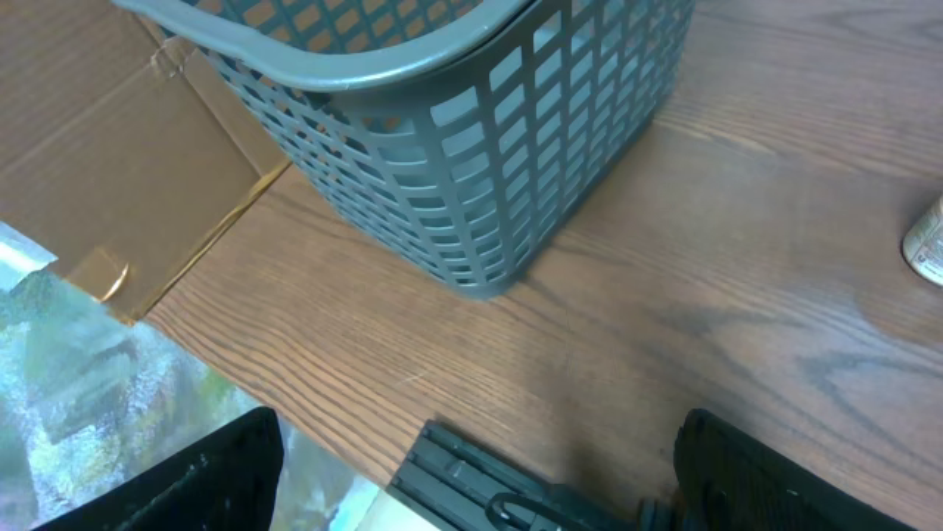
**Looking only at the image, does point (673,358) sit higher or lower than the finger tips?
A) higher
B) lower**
A)

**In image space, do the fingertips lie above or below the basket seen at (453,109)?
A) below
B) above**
A)

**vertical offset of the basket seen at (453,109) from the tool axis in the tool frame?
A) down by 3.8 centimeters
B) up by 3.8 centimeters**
B)

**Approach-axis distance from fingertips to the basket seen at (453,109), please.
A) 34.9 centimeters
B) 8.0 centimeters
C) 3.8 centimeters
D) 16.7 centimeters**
D)

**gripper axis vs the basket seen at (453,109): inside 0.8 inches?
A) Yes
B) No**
B)

